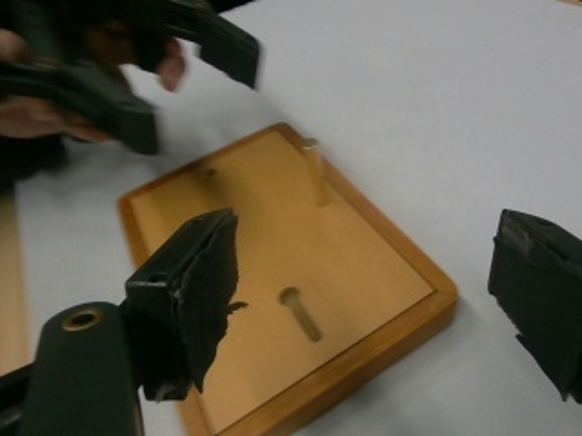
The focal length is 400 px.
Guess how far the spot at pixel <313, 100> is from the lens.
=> 32.2 centimetres
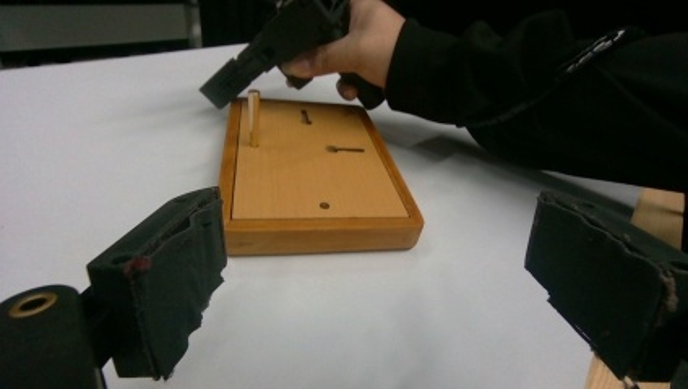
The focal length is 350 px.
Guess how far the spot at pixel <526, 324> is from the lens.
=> 18.7 centimetres
